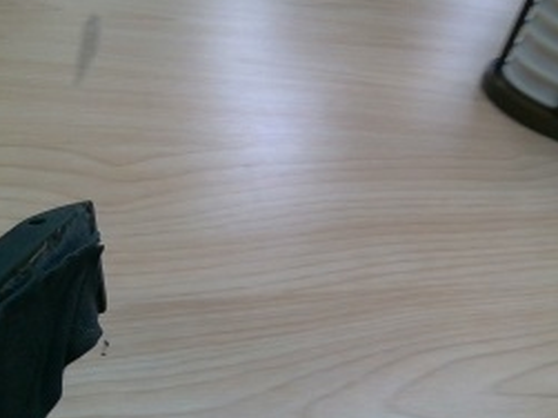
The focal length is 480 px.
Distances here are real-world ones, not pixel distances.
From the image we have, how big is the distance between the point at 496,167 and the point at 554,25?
0.100 metres

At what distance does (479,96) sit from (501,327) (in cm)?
20.1

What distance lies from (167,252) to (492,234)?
0.144m

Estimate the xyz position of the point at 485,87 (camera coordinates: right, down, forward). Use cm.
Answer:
(14.3, -8.4, 33.3)

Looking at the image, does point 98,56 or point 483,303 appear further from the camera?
point 98,56

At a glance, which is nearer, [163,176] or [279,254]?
[279,254]

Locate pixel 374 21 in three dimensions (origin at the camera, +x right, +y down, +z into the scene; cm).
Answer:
(8.0, -15.8, 40.5)

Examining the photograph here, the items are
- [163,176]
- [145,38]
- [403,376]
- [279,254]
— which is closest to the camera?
[403,376]

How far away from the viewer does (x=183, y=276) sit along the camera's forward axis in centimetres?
16.9

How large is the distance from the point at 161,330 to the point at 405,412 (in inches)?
3.14

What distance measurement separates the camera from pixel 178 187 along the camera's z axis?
0.666 feet

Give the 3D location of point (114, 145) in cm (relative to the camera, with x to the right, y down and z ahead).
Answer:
(-7.3, -2.8, 21.6)

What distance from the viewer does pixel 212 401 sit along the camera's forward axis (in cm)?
13.8

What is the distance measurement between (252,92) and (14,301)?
0.737 ft

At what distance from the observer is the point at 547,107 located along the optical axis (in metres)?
0.299

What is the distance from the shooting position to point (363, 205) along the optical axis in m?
0.217

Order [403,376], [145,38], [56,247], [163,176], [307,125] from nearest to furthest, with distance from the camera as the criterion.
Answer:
[56,247], [403,376], [163,176], [307,125], [145,38]

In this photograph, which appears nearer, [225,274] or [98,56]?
[225,274]

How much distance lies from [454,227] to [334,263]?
0.066 meters

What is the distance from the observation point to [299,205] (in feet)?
0.684

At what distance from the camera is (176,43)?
30.3 cm

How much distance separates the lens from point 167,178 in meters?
0.206

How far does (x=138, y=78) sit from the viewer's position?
0.262 metres
